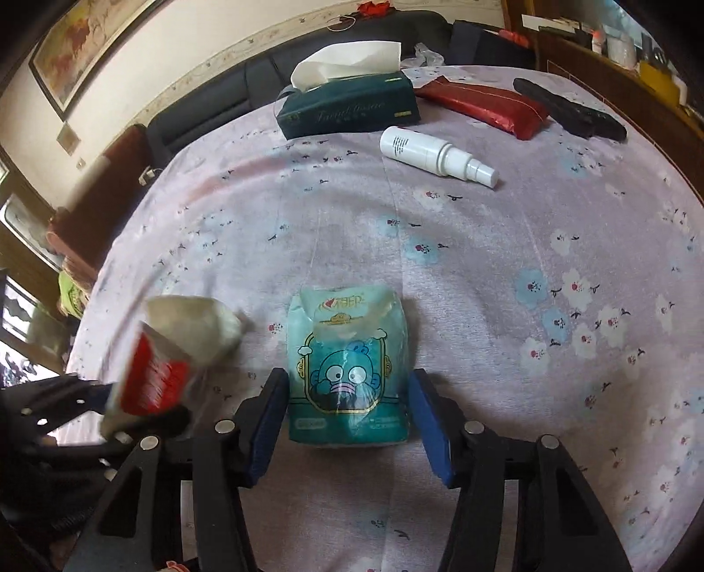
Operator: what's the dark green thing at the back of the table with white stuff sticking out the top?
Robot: It's a box of tissues.
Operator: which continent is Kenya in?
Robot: Africa
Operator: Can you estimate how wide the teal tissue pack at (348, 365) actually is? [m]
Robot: Best guess: 0.056 m.
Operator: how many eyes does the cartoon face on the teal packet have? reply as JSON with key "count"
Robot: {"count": 2}
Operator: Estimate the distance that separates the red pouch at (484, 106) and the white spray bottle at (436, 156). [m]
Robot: ~0.136 m
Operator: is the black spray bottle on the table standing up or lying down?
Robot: Lying down, but it's white.
